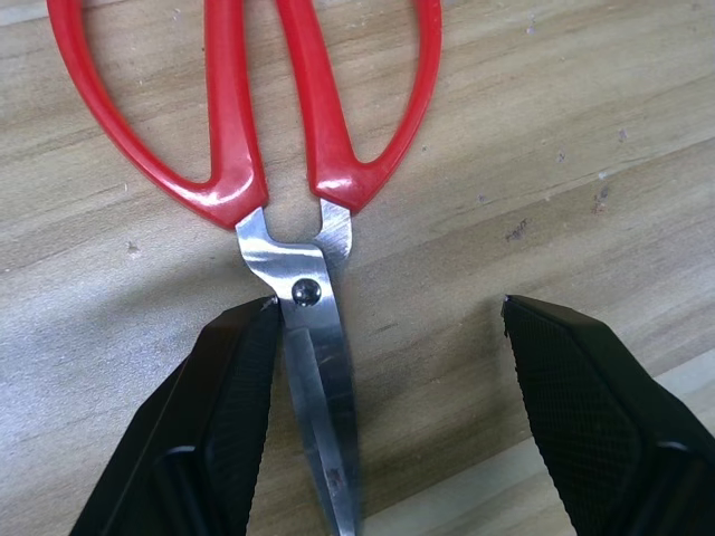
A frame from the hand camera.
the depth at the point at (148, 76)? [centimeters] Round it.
10 cm
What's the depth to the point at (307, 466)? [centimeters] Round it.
10 cm
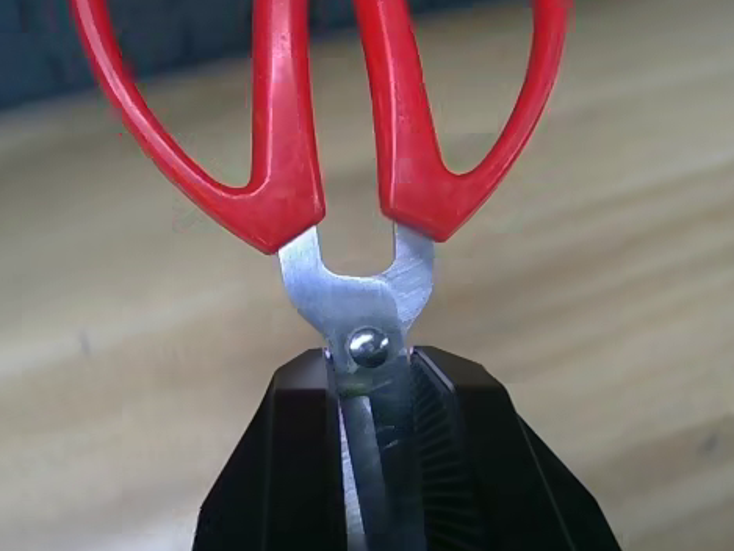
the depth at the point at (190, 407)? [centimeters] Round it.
17 cm
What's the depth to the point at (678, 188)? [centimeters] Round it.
22 cm
